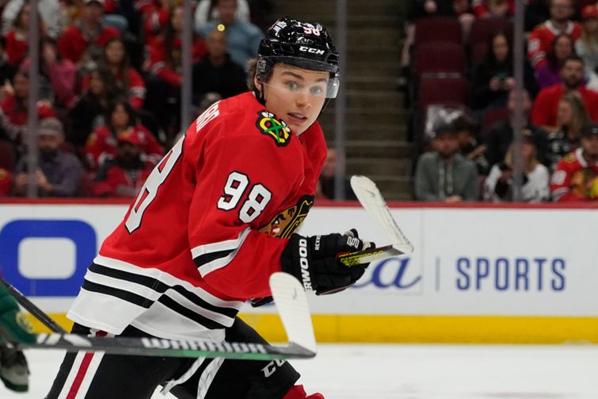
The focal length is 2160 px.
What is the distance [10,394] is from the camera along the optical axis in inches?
304

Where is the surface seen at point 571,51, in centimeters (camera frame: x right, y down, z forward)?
(150, -82, 1191)

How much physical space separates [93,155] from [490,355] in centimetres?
251

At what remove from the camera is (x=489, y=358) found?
982cm

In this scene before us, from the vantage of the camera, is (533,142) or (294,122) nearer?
(294,122)

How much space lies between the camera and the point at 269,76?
4.30m

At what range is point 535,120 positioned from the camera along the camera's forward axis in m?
11.4

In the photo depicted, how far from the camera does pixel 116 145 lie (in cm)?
1125

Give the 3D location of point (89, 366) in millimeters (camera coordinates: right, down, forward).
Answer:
(-391, 312, 4034)

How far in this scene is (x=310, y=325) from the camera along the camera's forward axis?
373cm

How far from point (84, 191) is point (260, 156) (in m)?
7.12

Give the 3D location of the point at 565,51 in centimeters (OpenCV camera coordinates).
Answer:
(146, -81, 1188)

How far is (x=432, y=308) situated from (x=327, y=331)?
21.0 inches

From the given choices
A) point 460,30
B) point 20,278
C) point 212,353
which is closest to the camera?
point 212,353

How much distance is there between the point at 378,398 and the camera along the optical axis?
781cm

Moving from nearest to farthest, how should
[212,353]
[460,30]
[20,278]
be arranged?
[212,353]
[20,278]
[460,30]

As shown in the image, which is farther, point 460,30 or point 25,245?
point 460,30

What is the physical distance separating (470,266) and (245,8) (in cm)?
242

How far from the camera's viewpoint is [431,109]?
40.6 feet

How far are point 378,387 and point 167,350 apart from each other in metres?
4.62

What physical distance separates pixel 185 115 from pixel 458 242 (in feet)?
5.00

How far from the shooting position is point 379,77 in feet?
43.8
